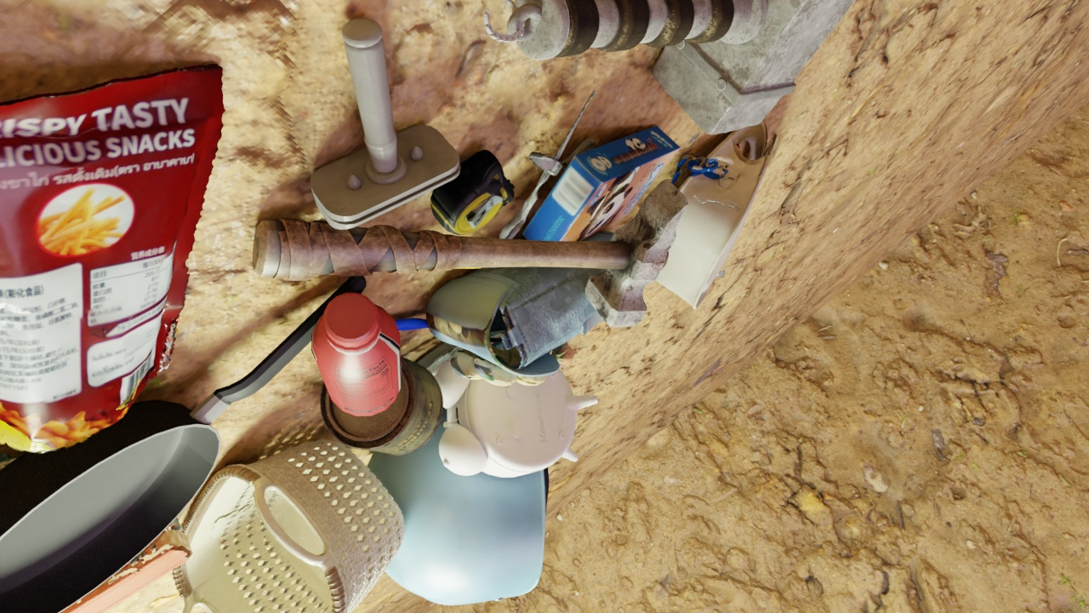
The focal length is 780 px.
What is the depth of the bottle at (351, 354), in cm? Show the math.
Opposite edges: (356, 293), (356, 416)
Actual span ≈ 9.2 cm
Span in pixels = 416 - 293 = 123 px
Distance from the camera = focal length * actual span / span in pixels = 780 * 9.2 / 123 = 58.3 cm
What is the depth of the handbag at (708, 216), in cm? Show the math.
Opposite edges: (763, 123), (687, 304)
Actual span ≈ 21.9 cm
Span in pixels = sqrt((763 - 687)^2 + (304 - 123)^2) = 196 px
Distance from the camera = focal length * actual span / span in pixels = 780 * 21.9 / 196 = 87.2 cm
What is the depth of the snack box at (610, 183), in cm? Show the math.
Opposite edges: (523, 235), (679, 147)
Actual span ≈ 15.3 cm
Span in pixels = sqrt((679 - 523)^2 + (235 - 147)^2) = 179 px
Distance from the camera = focal length * actual span / span in pixels = 780 * 15.3 / 179 = 66.7 cm
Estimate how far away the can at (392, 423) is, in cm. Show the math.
Opposite edges: (320, 408), (443, 408)
Actual span ≈ 11.1 cm
Span in pixels = 443 - 320 = 123 px
Distance from the camera = focal length * actual span / span in pixels = 780 * 11.1 / 123 = 70.4 cm
